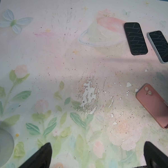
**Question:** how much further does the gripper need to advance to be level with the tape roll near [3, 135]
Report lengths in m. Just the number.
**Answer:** 0.110

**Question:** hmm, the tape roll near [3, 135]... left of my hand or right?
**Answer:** left

